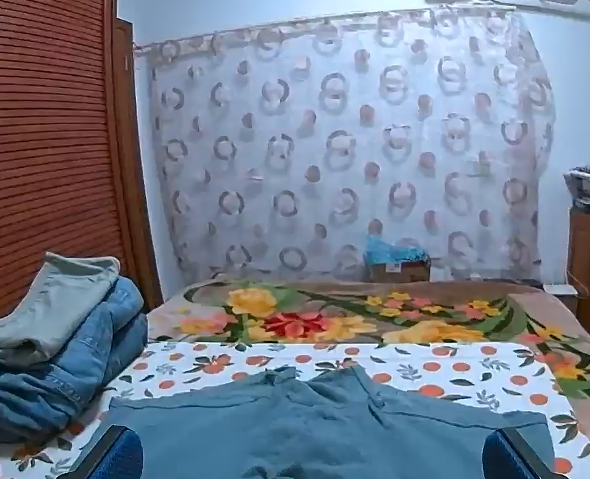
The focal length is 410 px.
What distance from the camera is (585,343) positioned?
0.88 meters

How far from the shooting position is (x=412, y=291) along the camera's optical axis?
145.5cm

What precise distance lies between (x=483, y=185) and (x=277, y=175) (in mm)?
1089

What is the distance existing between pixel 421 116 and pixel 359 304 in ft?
3.81

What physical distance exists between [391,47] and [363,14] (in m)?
0.24

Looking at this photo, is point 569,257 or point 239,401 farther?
point 569,257

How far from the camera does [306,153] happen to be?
219.4cm

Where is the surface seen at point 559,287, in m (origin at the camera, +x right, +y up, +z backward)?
(1.398, -0.194, -1.886)

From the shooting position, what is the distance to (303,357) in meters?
0.47

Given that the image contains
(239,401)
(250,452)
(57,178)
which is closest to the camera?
(250,452)

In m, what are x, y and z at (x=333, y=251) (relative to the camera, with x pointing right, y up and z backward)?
(0.205, -0.063, -2.242)

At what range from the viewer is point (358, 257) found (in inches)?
86.98

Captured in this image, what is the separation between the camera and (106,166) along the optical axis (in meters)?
1.33

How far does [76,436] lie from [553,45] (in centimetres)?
249.4

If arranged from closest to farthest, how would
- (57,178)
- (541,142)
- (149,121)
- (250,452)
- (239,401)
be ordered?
1. (250,452)
2. (239,401)
3. (57,178)
4. (541,142)
5. (149,121)

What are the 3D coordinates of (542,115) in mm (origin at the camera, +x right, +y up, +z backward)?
(1271, 716, -1851)

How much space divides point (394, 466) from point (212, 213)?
2202 mm

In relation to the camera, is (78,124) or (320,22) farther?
(320,22)

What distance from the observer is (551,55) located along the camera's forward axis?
177.8 cm

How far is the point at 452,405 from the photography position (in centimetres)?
33.2

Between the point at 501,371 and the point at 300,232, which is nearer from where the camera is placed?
the point at 501,371

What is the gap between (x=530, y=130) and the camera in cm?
187.7

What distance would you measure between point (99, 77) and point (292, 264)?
1.43 m
